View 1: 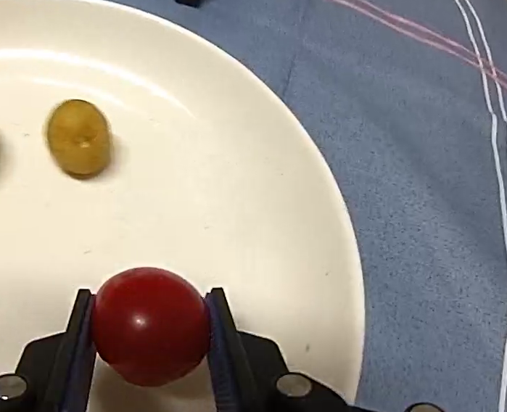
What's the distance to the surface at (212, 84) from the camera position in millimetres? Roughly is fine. 179
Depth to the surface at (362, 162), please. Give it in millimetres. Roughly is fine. 211
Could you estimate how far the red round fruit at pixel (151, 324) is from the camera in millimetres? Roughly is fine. 99
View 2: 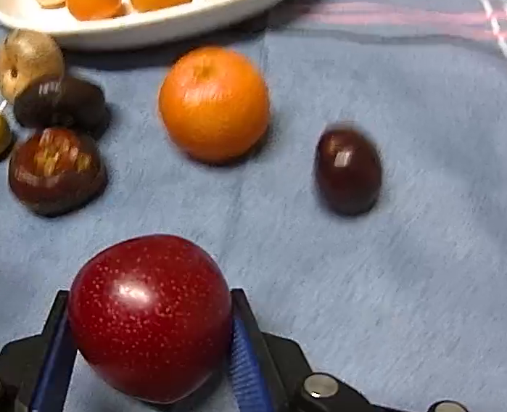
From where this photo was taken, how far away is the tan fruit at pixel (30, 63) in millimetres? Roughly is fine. 197
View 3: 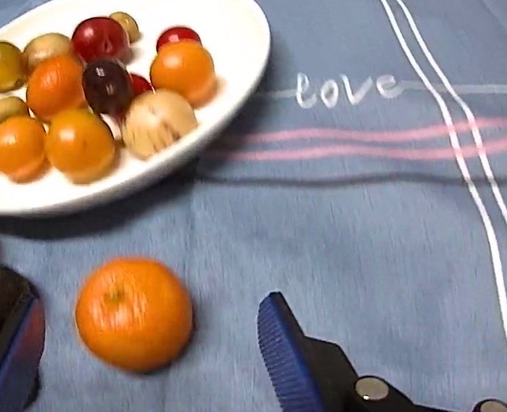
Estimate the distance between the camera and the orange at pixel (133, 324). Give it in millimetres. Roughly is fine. 152
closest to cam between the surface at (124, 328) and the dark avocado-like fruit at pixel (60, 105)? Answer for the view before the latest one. surface at (124, 328)
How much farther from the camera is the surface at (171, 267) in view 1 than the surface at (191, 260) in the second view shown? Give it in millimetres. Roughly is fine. 51
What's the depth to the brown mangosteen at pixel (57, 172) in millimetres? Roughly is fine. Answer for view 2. 166
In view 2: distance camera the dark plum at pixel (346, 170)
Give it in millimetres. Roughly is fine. 152
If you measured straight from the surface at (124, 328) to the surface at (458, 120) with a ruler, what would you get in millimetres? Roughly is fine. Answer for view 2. 170
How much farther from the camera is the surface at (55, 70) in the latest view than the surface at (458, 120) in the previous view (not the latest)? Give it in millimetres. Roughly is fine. 62
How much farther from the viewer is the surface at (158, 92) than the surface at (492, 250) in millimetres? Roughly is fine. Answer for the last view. 41
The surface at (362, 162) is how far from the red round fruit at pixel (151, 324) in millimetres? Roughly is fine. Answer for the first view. 143
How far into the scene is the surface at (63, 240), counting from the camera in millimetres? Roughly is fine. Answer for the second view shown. 165
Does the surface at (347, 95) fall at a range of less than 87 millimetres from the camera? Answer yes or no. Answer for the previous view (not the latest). No.
